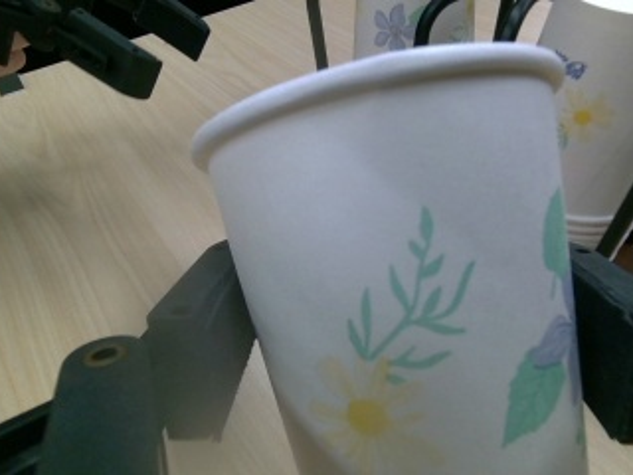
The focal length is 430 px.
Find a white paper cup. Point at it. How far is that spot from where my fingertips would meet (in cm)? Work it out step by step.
Where the fingertips would meet: at (391, 262), depth ≈ 11.2 cm
White paper cup: at (404, 268), depth ≈ 5.8 cm
Ahead = object depth - fingertip depth = 5.8 - 11.2 = -5.4 cm
Right of the fingertips ≈ -0.2 cm
Down from the fingertips ≈ -0.2 cm
Straight-line distance = sqrt(ahead^2 + right^2 + down^2) = sqrt((-5.4)^2 + (-0.2)^2 + (-0.2)^2) = 5.4 cm
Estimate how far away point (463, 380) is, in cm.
6.1
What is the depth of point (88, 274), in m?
0.249
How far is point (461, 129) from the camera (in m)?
0.056
